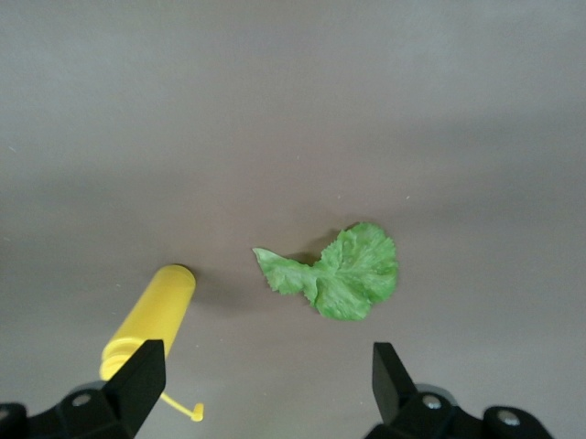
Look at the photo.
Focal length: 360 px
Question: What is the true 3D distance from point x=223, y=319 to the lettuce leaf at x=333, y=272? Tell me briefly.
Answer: Around 15.1 centimeters.

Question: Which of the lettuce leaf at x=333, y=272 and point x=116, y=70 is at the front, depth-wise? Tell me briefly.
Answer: Point x=116, y=70, by the look of it.

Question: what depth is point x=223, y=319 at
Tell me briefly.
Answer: 43.8 centimeters or so.

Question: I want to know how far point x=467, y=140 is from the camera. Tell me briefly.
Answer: It's about 37.2 centimeters away.

